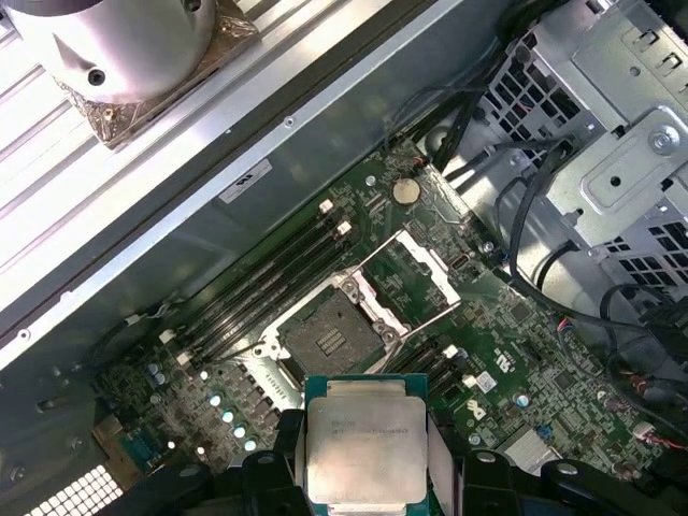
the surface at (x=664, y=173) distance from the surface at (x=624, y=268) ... 104mm
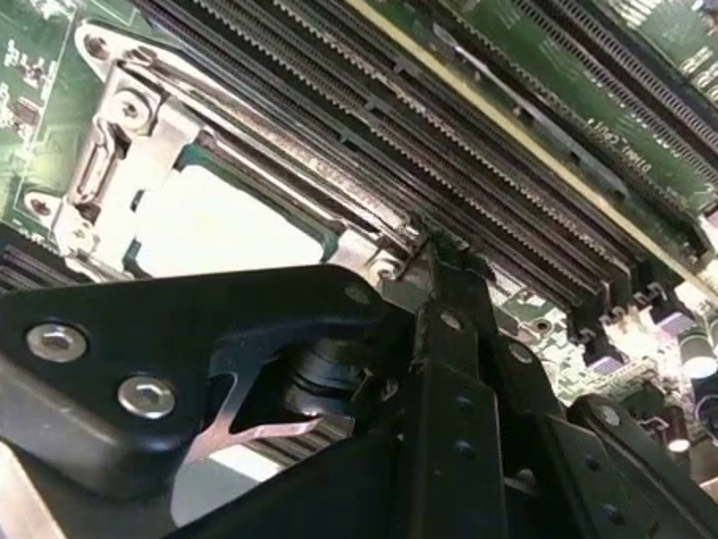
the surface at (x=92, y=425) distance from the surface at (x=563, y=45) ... 96mm
